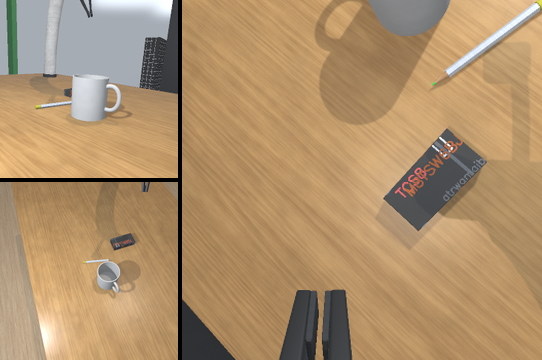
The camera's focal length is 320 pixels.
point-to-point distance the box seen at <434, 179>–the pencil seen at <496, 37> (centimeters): 16
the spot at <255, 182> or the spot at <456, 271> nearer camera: spot at <456, 271>
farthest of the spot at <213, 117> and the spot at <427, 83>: spot at <213, 117>
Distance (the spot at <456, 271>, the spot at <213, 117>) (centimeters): 39
